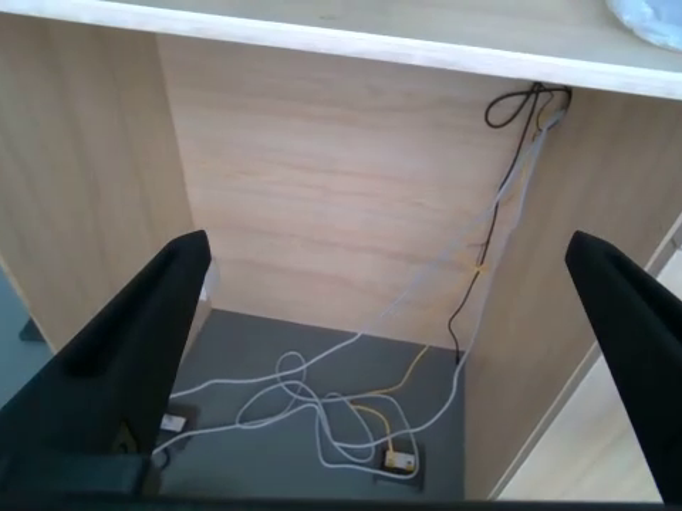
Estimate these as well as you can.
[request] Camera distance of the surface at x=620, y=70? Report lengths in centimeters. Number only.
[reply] 34.3
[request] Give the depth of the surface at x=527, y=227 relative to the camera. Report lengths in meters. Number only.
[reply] 0.909
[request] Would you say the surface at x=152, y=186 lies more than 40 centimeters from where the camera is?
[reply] Yes
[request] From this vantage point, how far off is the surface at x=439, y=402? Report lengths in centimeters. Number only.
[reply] 121.6
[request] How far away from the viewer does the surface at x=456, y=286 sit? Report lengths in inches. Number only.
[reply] 46.7
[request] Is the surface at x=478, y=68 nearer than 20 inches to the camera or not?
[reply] Yes
